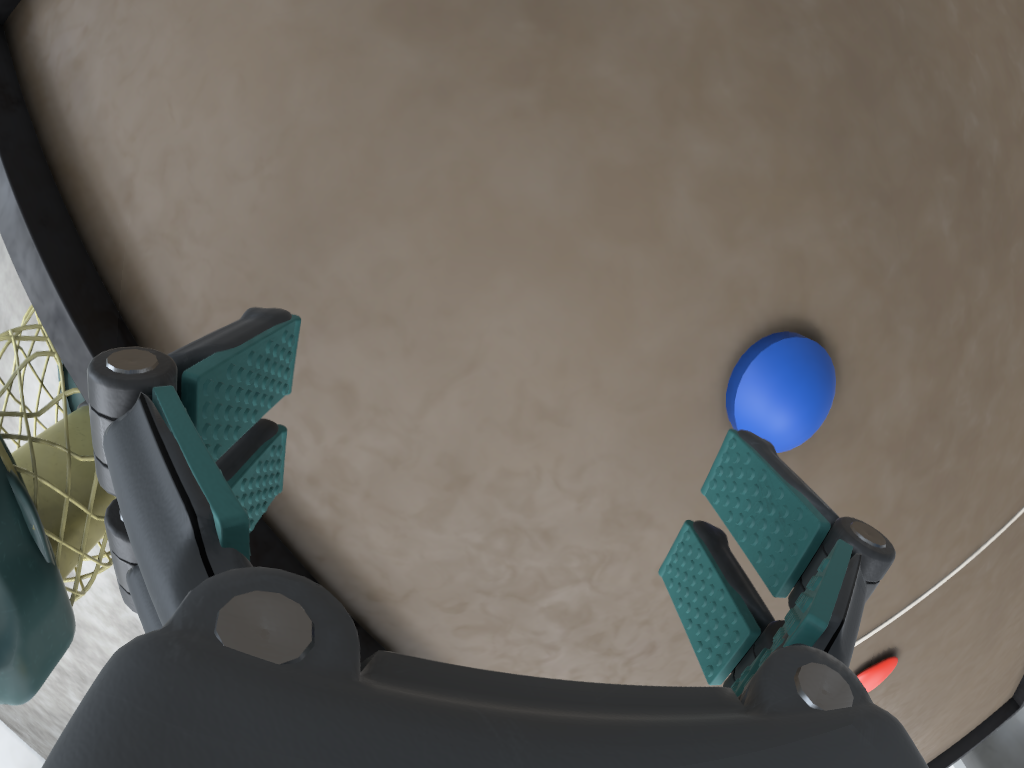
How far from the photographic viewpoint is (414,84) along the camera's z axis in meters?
0.262

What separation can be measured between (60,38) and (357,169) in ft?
1.016

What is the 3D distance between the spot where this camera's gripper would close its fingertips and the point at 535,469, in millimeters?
229

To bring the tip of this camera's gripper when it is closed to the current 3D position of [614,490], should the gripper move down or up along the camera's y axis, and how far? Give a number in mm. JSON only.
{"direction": "down", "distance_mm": 58}

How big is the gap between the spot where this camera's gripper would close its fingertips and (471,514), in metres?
0.250

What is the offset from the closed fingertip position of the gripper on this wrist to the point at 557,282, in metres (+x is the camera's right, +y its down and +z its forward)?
(0.031, -0.083, 0.180)

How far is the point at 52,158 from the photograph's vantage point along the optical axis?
0.821 feet

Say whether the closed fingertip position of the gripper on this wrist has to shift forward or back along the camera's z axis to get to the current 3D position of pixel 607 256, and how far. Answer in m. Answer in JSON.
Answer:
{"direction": "forward", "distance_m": 0.175}

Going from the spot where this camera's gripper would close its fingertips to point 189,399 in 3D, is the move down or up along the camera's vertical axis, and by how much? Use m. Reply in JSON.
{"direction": "up", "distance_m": 0.018}

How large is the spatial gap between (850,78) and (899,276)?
158 mm

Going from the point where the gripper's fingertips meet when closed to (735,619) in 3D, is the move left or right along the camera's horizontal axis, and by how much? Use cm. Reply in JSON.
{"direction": "right", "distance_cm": 5.4}

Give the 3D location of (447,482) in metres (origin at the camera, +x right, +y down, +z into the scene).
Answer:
(-0.046, 0.070, 0.354)

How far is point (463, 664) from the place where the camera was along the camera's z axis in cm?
42.5

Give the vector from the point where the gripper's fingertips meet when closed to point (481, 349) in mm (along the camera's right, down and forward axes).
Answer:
(-17, -42, 193)

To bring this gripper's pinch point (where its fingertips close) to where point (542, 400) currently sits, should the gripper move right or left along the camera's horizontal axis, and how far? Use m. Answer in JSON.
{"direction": "right", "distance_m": 0.023}

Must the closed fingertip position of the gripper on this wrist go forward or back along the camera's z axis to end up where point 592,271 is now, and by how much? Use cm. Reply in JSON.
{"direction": "forward", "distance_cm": 17.8}

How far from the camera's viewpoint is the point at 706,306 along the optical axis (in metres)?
0.316

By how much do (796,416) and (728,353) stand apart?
0.065 metres

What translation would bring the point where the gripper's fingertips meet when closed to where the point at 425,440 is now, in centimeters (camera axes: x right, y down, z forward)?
(-5.7, 1.8, 21.4)

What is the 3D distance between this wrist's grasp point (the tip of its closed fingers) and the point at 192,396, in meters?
0.077
